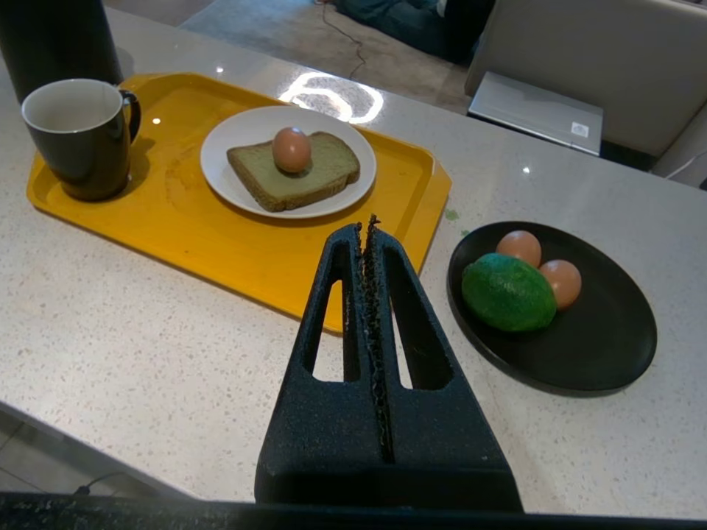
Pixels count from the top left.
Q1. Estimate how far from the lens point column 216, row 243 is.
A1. 18.6 in.

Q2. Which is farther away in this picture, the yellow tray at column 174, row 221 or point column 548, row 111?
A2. Point column 548, row 111.

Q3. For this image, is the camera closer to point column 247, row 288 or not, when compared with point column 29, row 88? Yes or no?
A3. Yes.

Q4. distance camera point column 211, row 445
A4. 13.8 in.

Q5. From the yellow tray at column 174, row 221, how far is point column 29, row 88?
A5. 10.7 in.

